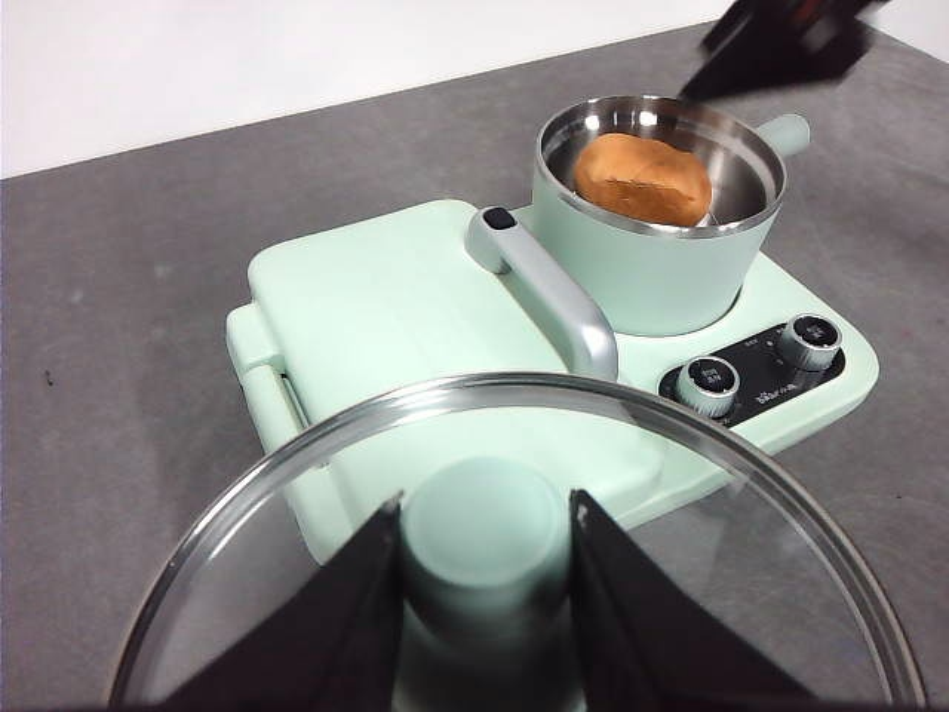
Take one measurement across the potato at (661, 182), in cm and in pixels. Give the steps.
Actual span ≈ 8.8 cm
Edges: (575, 161), (710, 195)
Span in pixels = √((710 − 575)² + (195 − 161)²) = 139 px
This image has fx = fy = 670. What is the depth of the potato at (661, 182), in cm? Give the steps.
Depth = focal length × actual span / span in pixels = 670 × 8.8 / 139 = 42.4 cm
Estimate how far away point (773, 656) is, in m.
0.151
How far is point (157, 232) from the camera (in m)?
0.580
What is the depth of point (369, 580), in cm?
9.0
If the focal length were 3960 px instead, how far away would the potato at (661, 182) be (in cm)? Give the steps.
Depth = focal length × actual span / span in pixels = 3960 × 8.8 / 139 = 250.7 cm
